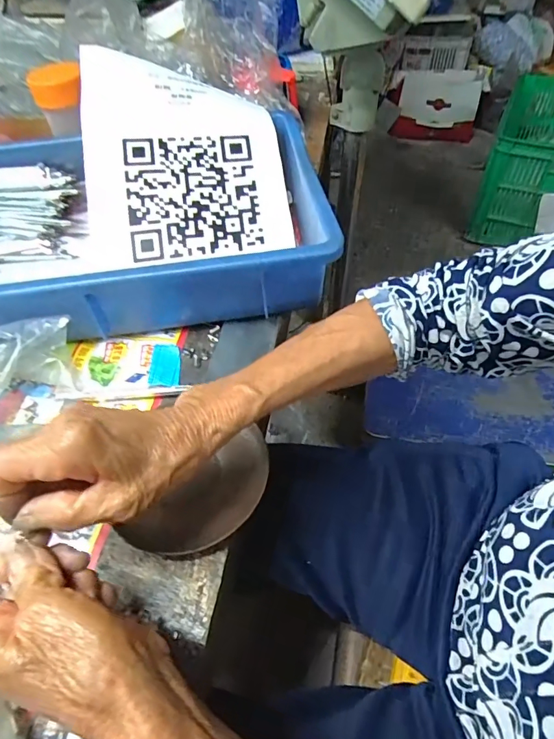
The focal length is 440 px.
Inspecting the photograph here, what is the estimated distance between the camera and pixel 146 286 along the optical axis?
1.178 feet

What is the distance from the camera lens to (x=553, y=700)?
0.721 feet

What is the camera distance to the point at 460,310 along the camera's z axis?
0.29 meters

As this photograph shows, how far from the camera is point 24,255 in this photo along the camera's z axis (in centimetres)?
50.0

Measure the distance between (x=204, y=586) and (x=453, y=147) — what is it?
9.177 ft

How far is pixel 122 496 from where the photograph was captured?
0.22 m

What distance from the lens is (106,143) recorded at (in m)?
0.49

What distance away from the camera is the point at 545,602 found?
236mm

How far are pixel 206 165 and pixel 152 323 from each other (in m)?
0.21

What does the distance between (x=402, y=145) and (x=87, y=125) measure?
232.1 centimetres

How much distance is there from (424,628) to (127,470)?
0.28 metres

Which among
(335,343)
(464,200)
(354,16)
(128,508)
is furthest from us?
(464,200)

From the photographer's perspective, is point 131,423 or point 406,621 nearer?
point 131,423

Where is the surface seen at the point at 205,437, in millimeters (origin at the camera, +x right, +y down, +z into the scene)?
(-40, 38, 246)

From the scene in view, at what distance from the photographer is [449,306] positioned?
0.956ft

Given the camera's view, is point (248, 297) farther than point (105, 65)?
No

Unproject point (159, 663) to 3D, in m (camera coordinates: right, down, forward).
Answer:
(-0.051, 0.127, 0.191)

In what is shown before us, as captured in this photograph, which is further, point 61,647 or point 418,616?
point 418,616

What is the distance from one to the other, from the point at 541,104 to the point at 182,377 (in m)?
2.04

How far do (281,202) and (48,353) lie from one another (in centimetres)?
29.4

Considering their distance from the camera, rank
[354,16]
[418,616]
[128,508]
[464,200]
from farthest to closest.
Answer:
[464,200] → [354,16] → [418,616] → [128,508]

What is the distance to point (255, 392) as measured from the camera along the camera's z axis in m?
0.26

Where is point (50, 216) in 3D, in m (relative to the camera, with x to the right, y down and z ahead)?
(-0.261, -0.176, 0.509)
